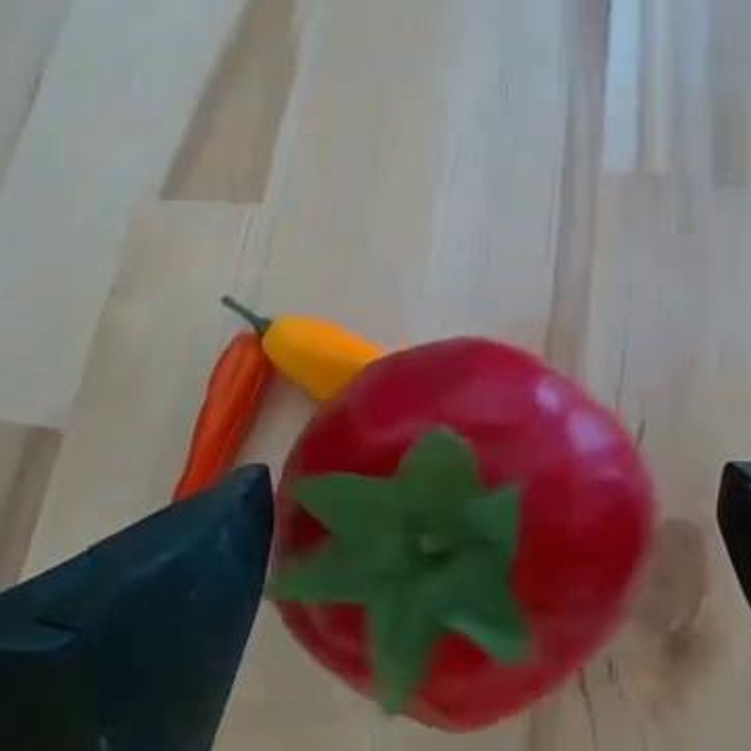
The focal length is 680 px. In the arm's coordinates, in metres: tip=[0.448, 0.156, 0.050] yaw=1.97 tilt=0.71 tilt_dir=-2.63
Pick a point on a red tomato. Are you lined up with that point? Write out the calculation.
Red tomato: pixel (476, 386)
Where the gripper would land if it went straight down: (509, 493)
Offset right in the picture ≈ -0.004 m
Offset up in the picture ≈ 0.014 m
Picture right, in the arm's axes = (cos(yaw), sin(yaw)) = (cos(1.97), sin(1.97)) = (-0.389, 0.921)
Picture up, in the arm's axes = (-sin(yaw), cos(yaw)) = (-0.921, -0.389)
Move = offset right × picture right + offset up × picture up = -0.004 × (-0.389, 0.921) + 0.014 × (-0.921, -0.389) = (-0.011, -0.009) m
Goal = tip + move = (0.448, 0.156) + (-0.011, -0.009) = (0.437, 0.147) m
Length of the move = √((-0.011)² + (-0.009)²) = 0.014 m
Lined up (within 0.02 m)? 0.014 < 0.02, so yes
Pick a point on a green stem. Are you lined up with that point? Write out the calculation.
Green stem: pixel (234, 305)
Where the gripper would land if it went straight down: (509, 493)
Offset right in the picture ≈ -0.071 m
Offset up in the picture ≈ 0.060 m
Picture right, in the arm's axes = (cos(yaw), sin(yaw)) = (cos(1.97), sin(1.97)) = (-0.389, 0.921)
Picture up, in the arm's axes = (-sin(yaw), cos(yaw)) = (-0.921, -0.389)
Move = offset right × picture right + offset up × picture up = -0.071 × (-0.389, 0.921) + 0.060 × (-0.921, -0.389) = (-0.028, -0.089) m
Goal = tip + move = (0.448, 0.156) + (-0.028, -0.089) = (0.420, 0.067) m
Length of the move = √((-0.028)² + (-0.089)²) = 0.093 m
Lined up (within 0.02 m)? 0.093 ≥ 0.02, so no
